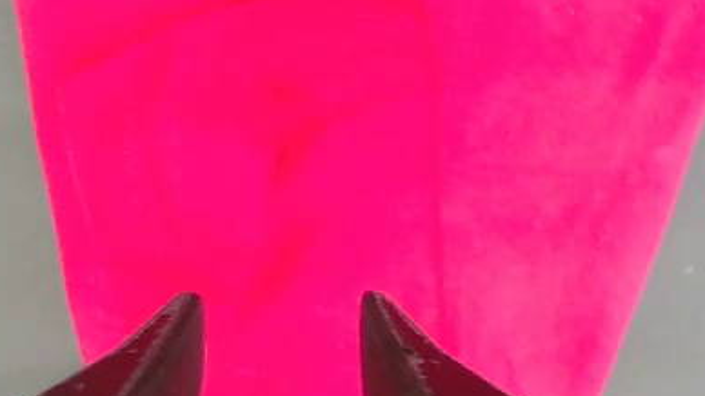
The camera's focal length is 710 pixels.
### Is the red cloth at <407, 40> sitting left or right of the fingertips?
right

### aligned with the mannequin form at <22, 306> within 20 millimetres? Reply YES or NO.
not visible

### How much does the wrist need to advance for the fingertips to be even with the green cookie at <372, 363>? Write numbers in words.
no green cookie in this image

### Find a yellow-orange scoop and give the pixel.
not visible

